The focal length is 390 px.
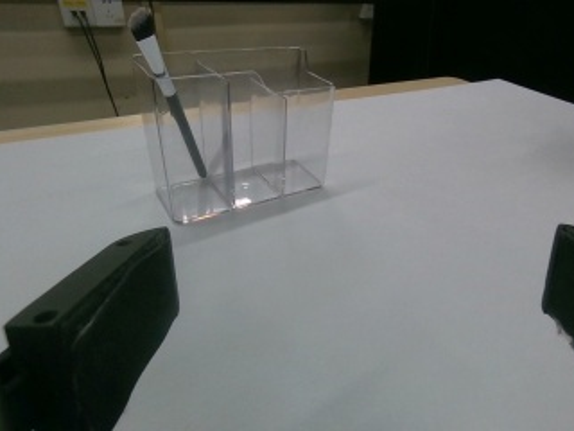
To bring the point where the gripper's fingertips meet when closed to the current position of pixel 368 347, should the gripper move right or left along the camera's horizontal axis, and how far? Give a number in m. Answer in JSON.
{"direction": "right", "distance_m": 0.022}

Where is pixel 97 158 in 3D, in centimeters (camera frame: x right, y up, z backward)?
(-16.6, 5.0, -35.8)

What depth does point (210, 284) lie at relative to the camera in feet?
0.767

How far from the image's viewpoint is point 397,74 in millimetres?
1502

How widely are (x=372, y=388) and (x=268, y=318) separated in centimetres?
6.5

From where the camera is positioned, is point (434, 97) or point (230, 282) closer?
point (230, 282)

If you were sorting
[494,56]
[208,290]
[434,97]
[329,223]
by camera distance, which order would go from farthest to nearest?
[494,56] → [434,97] → [329,223] → [208,290]

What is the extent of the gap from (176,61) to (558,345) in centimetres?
29.6

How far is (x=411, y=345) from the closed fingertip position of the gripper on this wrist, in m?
0.115

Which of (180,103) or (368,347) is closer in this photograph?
(368,347)

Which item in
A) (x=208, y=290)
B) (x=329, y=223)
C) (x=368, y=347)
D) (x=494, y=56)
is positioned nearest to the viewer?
(x=368, y=347)

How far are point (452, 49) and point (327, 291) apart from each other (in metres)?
1.430

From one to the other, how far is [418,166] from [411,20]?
49.41 inches

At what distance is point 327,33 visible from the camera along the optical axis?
173.0 centimetres

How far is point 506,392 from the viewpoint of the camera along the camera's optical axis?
0.177 metres

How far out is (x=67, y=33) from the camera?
1250 mm

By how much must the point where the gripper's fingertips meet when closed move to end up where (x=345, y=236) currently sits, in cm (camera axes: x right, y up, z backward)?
(2.2, -0.7, -16.2)

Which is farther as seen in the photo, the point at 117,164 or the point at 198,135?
the point at 117,164

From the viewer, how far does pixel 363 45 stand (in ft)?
6.119

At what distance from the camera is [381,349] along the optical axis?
19.7 cm

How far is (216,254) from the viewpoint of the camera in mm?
256

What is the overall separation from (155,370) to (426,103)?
0.489 meters

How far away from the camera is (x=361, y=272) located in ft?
0.802

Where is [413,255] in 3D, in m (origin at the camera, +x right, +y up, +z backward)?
(0.086, -0.028, -0.259)

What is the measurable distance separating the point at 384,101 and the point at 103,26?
1129 millimetres

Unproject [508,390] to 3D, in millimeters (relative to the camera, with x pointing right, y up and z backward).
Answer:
(106, -84, -177)

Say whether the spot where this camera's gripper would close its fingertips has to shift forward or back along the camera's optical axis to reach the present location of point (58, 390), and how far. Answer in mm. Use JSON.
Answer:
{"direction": "back", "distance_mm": 52}
